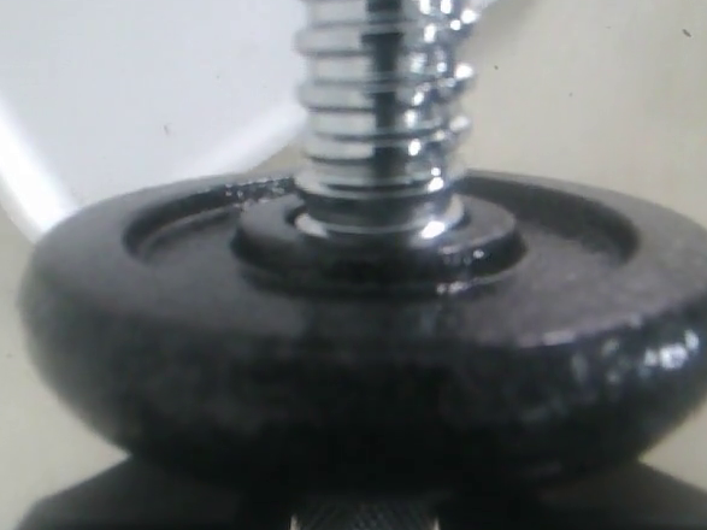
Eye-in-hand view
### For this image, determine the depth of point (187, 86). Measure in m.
The depth of point (187, 86) is 0.260 m.

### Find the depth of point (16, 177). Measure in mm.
Relative to the camera, point (16, 177) sits at a depth of 258 mm.

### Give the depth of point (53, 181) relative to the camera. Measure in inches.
Measured from the camera, point (53, 181) is 10.1 in away.

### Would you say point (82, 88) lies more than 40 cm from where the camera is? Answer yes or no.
No

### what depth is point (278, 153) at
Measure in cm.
The z-distance from the camera to point (278, 153) is 25.2 cm.

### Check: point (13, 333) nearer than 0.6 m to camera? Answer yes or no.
Yes

